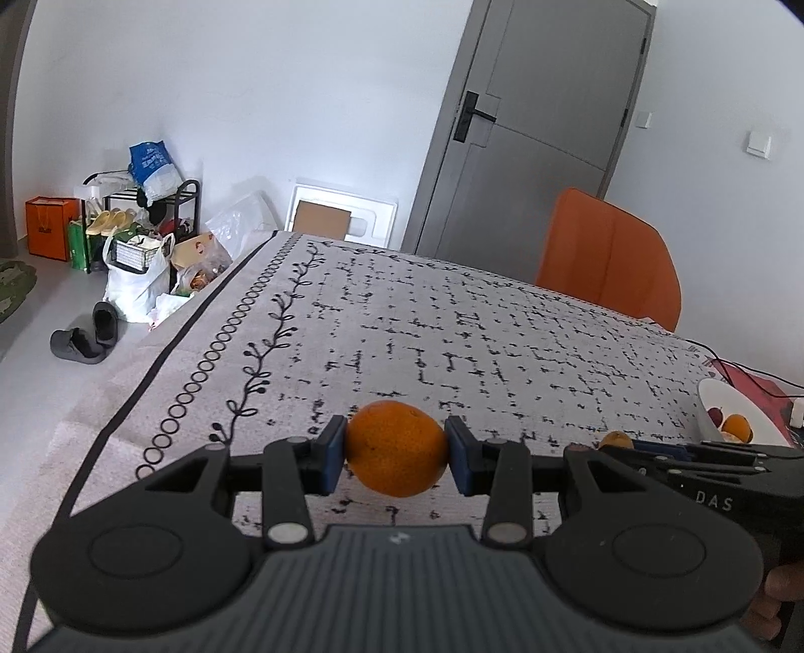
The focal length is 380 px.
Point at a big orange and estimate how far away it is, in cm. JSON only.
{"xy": [397, 450], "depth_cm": 12.2}
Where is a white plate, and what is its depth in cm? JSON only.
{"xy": [716, 393], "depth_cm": 31.2}
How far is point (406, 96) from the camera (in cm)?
133.8
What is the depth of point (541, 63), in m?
1.23
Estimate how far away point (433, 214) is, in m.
1.61
